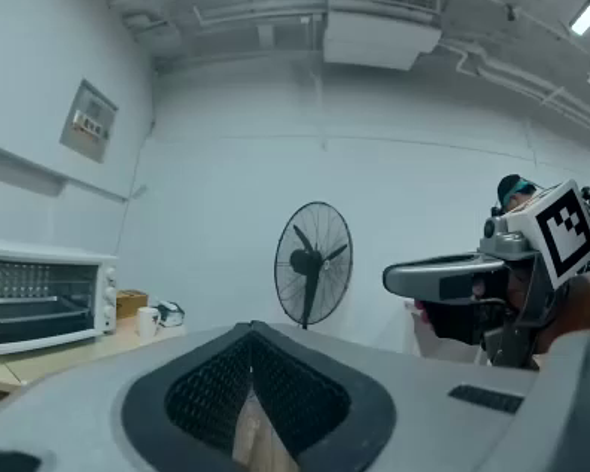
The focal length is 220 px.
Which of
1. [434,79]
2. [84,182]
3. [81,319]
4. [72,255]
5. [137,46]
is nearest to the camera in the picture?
[72,255]

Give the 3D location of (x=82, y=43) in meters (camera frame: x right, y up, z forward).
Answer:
(-1.503, 1.440, 0.831)

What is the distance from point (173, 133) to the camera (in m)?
1.88

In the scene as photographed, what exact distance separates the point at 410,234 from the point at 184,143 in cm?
220.5

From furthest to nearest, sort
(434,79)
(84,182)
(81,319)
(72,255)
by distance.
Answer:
(434,79), (84,182), (81,319), (72,255)

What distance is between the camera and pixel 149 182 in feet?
5.96

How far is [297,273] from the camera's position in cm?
152.4

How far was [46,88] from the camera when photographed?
69.3 centimetres

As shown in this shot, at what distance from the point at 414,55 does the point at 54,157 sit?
3090 millimetres

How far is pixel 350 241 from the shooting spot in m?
1.67

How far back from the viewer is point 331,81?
197.5cm

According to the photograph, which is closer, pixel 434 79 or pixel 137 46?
pixel 137 46

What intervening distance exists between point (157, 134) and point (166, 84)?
2.280ft

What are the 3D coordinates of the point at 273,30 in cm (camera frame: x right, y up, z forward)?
(-10.5, 200.0, 169.4)

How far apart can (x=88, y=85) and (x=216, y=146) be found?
1.23 meters

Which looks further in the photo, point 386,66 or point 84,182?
point 386,66

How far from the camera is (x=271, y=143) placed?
1907 millimetres

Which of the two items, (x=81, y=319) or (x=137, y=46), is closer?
(x=81, y=319)

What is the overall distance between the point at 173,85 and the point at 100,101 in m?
0.97

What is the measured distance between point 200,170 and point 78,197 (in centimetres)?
107.8

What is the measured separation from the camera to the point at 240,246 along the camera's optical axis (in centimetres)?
181.4

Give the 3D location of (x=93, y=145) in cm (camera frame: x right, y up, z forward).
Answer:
(-157.1, 70.8, 123.4)

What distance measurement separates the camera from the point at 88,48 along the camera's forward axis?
2.947 feet
